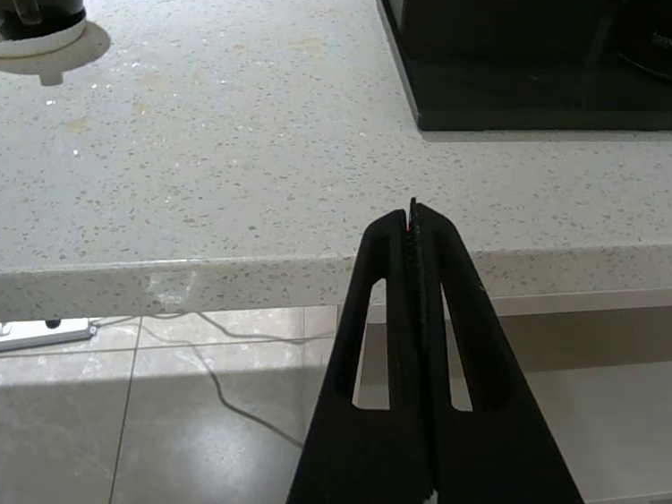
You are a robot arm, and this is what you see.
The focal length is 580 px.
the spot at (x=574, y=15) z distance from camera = 16.7 in
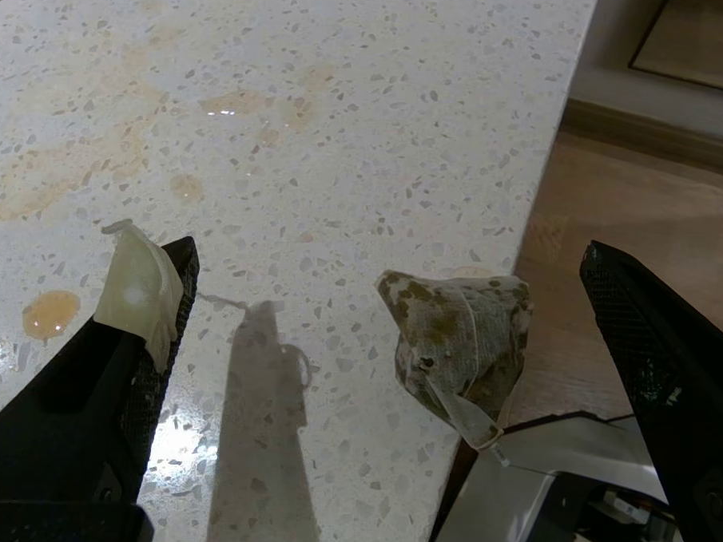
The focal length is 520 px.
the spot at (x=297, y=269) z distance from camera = 6.0 in
